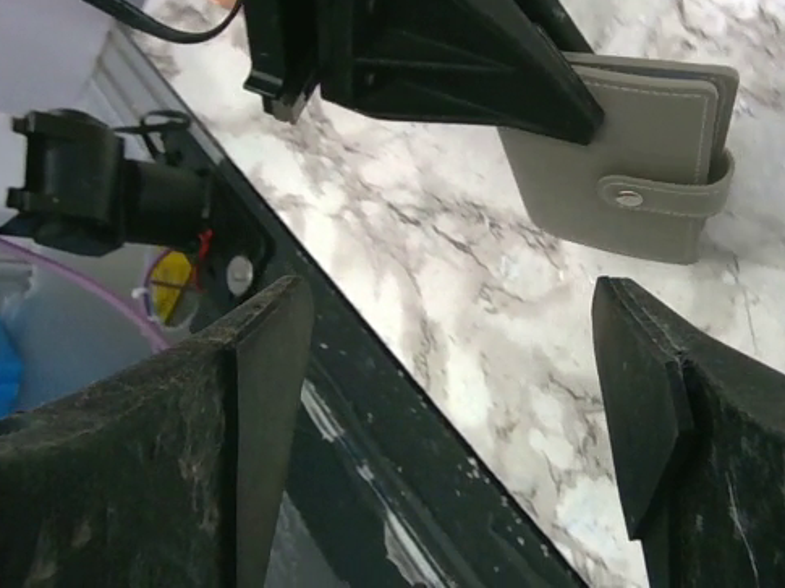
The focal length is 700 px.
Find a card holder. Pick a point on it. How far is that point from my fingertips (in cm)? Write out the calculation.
Where the fingertips would meet: at (453, 290), depth: about 14.9 cm
Card holder: at (625, 191), depth: about 24.3 cm
Ahead = object depth - fingertip depth = 24.3 - 14.9 = 9.4 cm
Right of the fingertips: about 5.5 cm
Down from the fingertips: about -2.2 cm
Total distance = sqrt(ahead^2 + right^2 + down^2) = sqrt(9.4^2 + 5.5^2 + (-2.2)^2) = 11.1 cm
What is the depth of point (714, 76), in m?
0.201
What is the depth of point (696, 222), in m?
0.247
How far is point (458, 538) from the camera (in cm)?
36.2
